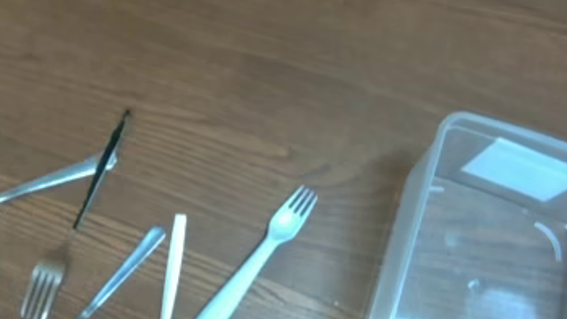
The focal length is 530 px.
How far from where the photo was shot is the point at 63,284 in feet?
1.387

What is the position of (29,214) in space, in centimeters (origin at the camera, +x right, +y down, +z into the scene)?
(-22.1, 4.8, 44.0)

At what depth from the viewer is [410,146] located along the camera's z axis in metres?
0.516

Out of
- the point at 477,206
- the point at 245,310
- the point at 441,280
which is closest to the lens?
the point at 245,310

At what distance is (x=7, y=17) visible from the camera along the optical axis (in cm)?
50.9

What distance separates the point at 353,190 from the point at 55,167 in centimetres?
27.2

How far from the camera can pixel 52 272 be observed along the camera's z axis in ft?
1.393

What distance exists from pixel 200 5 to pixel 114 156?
0.183m

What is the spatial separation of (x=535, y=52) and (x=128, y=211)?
444 millimetres

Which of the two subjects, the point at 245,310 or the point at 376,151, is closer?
the point at 245,310

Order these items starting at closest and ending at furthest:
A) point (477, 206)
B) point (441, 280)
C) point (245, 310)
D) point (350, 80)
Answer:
1. point (245, 310)
2. point (441, 280)
3. point (477, 206)
4. point (350, 80)

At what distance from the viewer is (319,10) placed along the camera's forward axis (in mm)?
560

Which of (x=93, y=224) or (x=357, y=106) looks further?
(x=357, y=106)

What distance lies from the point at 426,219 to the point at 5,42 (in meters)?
0.434

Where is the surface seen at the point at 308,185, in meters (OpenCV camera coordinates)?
(0.022, 0.024, 0.487)

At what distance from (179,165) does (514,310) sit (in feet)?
1.063

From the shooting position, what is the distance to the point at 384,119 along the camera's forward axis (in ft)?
1.718

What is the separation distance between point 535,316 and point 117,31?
47.1cm

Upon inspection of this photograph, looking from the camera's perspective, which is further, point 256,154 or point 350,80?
point 350,80

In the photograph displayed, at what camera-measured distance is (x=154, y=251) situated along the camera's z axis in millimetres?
444

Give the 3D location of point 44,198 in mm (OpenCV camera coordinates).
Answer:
(-211, 34, 447)

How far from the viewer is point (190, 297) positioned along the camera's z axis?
434mm

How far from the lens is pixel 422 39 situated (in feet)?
1.850
